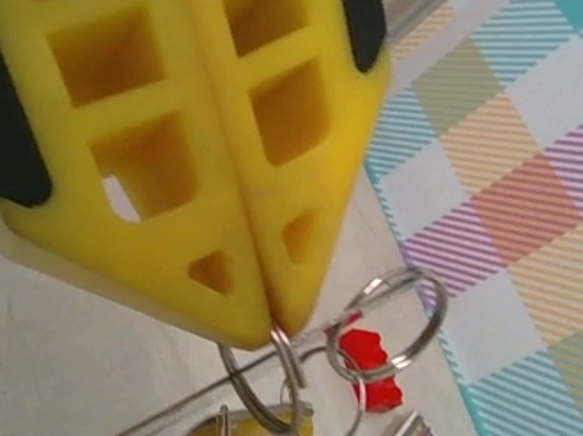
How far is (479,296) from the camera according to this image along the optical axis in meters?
0.736

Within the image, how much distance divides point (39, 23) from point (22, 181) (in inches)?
0.60

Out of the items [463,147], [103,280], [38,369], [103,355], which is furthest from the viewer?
[463,147]

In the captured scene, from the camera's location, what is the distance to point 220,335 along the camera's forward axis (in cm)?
8.4

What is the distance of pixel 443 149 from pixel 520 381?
26.6 centimetres

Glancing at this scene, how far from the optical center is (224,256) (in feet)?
0.265

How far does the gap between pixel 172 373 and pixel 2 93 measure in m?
0.383

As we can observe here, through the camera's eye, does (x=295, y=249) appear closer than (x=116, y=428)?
Yes

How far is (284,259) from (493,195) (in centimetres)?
70.2

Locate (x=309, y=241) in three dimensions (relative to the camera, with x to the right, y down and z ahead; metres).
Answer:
(0.002, 0.003, 0.087)

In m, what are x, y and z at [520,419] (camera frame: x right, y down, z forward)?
(0.213, 0.189, 0.678)

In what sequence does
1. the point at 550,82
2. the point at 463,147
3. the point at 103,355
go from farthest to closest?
the point at 463,147, the point at 550,82, the point at 103,355

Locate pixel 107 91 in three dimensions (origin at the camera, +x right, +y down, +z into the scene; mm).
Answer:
(-22, -15, 81)

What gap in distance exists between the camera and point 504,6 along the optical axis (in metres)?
0.799

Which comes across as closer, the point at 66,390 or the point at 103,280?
the point at 103,280

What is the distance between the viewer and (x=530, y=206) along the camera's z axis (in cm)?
72.4

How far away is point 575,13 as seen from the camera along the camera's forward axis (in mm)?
742

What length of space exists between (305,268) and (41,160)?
0.035 metres

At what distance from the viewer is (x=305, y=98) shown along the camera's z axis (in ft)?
0.282

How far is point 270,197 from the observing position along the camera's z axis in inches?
3.20

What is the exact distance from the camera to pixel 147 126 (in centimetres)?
7.4

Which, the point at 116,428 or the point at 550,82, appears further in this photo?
the point at 550,82

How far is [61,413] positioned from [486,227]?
517mm
